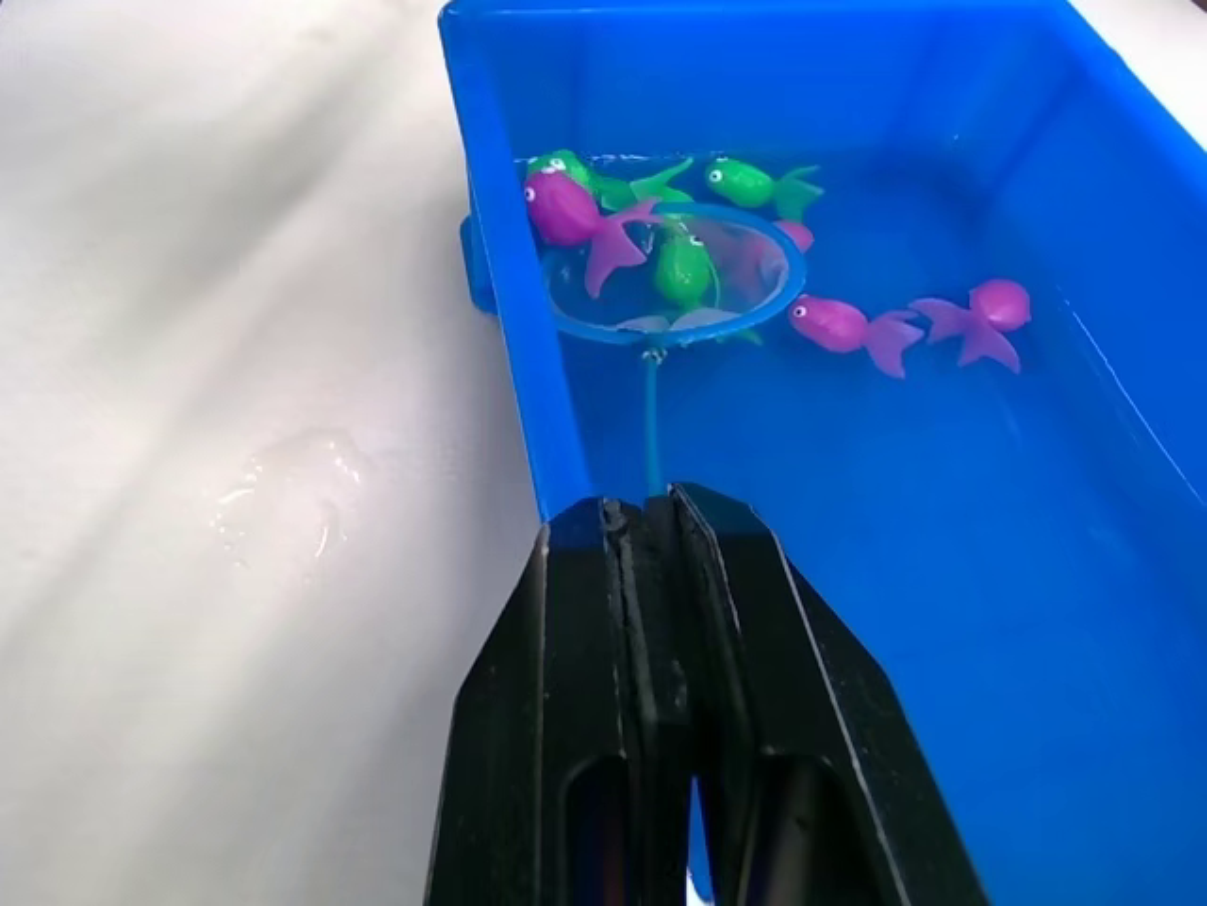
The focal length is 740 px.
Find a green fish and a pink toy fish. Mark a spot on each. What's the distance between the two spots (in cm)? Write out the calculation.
Green fish: at (736, 180), depth: about 23.9 cm
Pink toy fish: at (1000, 302), depth: about 22.5 cm
Gap in the image plane: about 8.9 cm
Depth gap = 23.9 - 22.5 = 1.4 cm
Distance = sqrt(gap in the image plane^2 + depth gap^2) = sqrt(8.9^2 + 1.4^2) = 9.0 cm
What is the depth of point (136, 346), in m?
0.215
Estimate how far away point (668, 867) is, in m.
0.062
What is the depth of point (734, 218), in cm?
20.8
